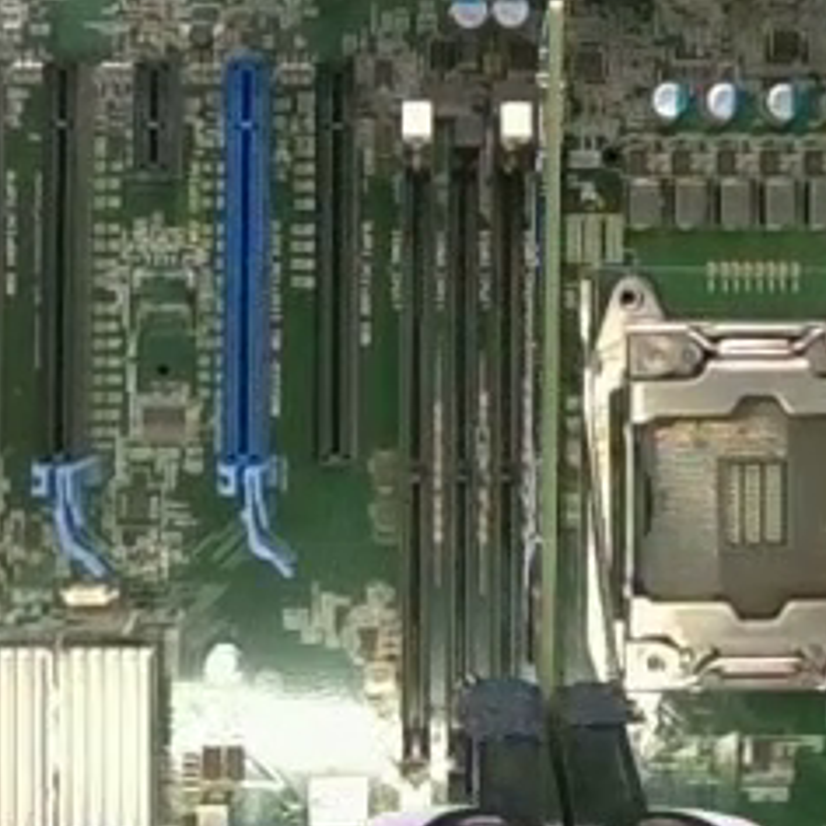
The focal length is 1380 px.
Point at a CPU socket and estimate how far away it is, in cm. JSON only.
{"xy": [764, 561], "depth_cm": 31.4}
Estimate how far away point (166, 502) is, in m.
0.313
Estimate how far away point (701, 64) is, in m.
0.320
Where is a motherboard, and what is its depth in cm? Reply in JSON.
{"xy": [313, 309], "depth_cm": 31.5}
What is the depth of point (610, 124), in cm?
31.9
